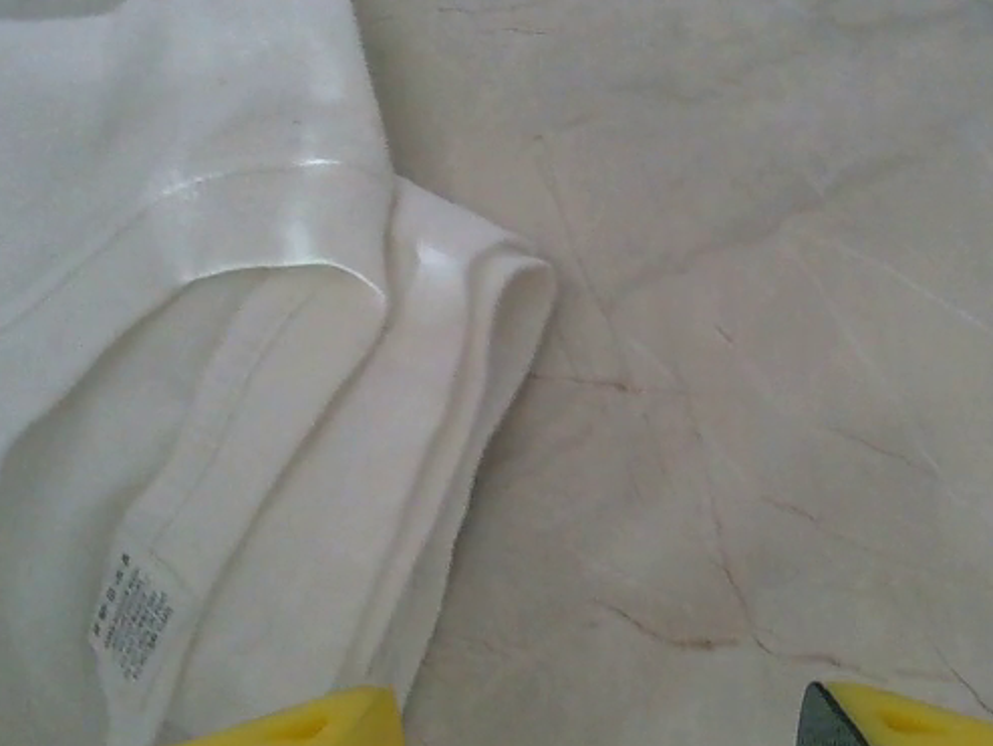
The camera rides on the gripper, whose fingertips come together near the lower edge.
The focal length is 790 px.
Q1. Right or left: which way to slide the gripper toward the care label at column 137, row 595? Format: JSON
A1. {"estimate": "left"}

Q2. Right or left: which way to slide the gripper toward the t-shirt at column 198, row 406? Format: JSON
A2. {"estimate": "left"}

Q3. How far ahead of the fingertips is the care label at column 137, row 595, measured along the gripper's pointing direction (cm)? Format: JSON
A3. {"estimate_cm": 7.3}

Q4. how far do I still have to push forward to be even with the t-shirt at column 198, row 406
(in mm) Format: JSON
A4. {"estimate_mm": 97}

